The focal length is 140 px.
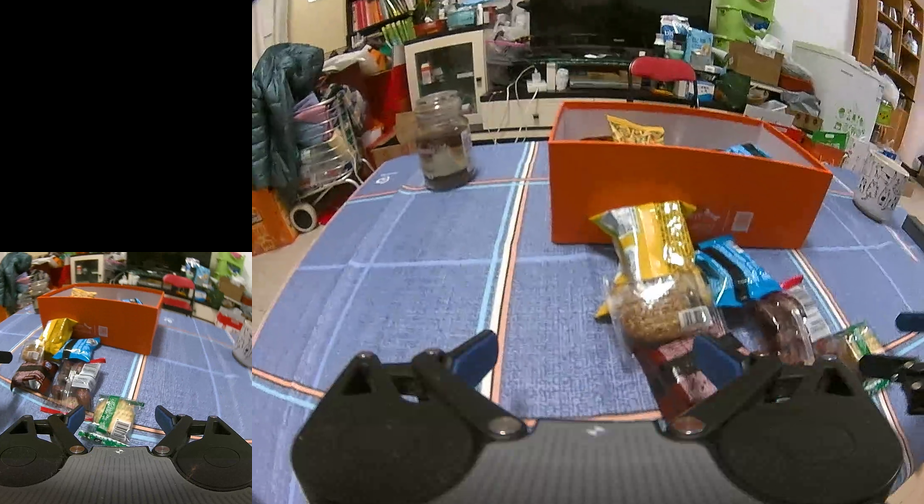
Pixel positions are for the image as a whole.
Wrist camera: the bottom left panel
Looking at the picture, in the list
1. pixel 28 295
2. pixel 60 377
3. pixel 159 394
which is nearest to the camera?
pixel 60 377

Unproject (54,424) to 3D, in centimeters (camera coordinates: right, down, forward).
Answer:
(-4.4, 2.9, 7.8)

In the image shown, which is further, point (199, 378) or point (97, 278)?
point (97, 278)

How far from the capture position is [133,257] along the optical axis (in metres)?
1.312

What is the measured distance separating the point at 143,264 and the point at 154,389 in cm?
178.0

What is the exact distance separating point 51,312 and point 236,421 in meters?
0.440

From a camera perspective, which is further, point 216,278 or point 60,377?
point 216,278

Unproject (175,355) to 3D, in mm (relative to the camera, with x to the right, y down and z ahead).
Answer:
(106, -48, 300)

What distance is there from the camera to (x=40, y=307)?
0.278 metres

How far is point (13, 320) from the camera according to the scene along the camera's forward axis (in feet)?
1.371

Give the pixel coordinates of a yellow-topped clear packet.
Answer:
[58,335]

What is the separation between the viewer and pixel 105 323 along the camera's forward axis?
265 millimetres

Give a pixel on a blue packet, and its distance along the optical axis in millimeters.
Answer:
(77, 348), 240 millimeters

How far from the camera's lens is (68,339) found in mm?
280

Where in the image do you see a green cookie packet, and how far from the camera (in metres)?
[114,416], 0.170 metres

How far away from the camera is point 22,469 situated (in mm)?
36

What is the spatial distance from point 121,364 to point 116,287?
25.0cm

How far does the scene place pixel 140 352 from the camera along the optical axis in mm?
290

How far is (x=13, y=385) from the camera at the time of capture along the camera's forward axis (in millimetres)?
187

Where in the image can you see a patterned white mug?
(250, 346)

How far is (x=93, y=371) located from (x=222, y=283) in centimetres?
170.5

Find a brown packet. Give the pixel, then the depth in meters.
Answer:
(34,374), 0.193 meters

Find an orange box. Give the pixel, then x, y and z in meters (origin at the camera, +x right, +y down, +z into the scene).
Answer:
(99, 316), at (-0.051, -0.118, 0.256)
